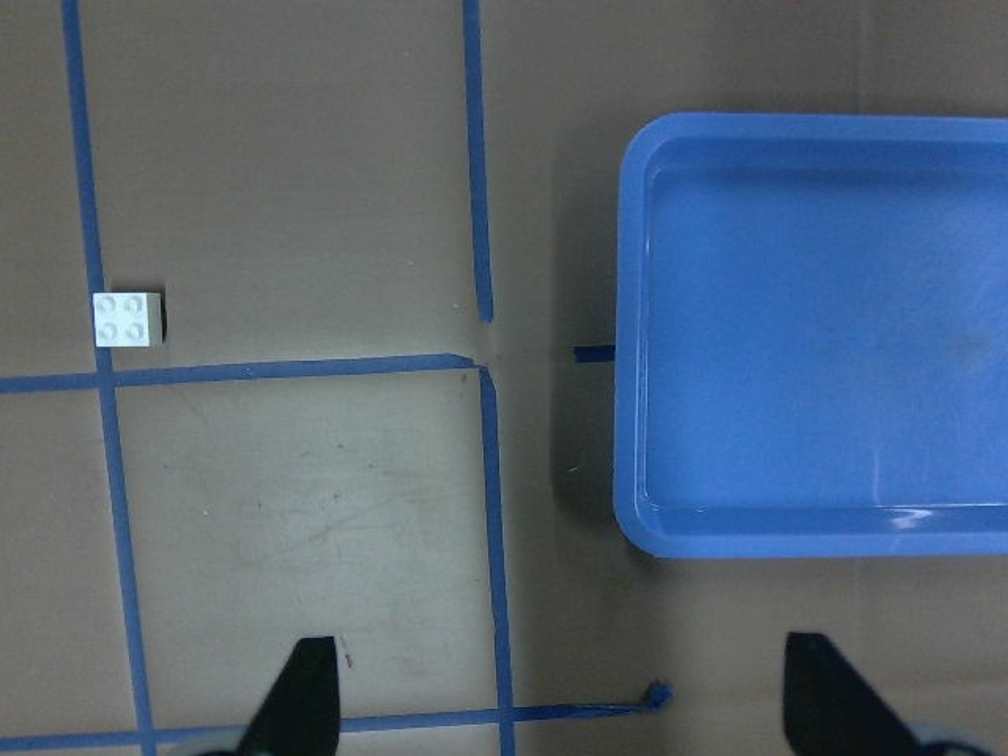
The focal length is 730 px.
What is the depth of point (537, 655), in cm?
48.8
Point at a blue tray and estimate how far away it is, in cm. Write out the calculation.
Location: (813, 326)
Edges: (811, 117), (811, 555)
Size in the image = 555 - 117 = 438 px
True size: about 26.3 cm
Depth = focal length * true size / size in the image = 730 * 26.3 / 438 = 43.8 cm
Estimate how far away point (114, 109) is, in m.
0.445
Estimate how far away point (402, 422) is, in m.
0.469
